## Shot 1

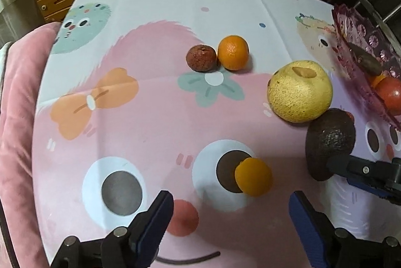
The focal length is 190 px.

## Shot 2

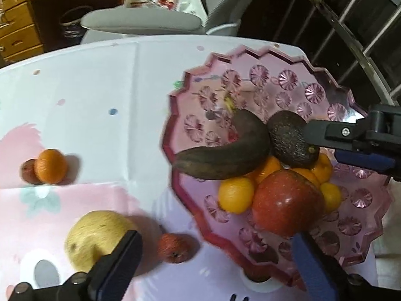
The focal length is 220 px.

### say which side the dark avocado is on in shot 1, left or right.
Right

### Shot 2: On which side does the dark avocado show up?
Right

